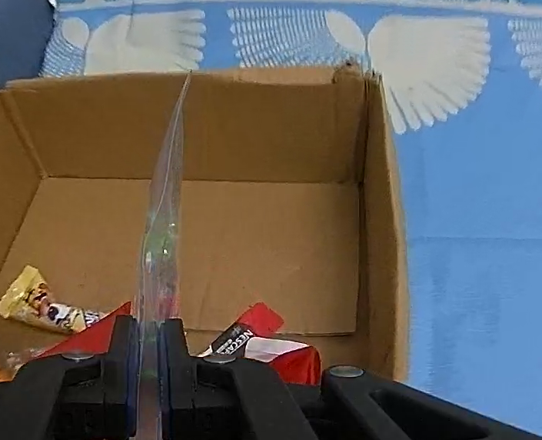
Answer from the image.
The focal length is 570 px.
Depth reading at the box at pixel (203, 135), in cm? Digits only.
42.0
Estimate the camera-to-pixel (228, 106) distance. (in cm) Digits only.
39.6
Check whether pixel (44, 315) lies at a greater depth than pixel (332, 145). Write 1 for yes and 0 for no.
0
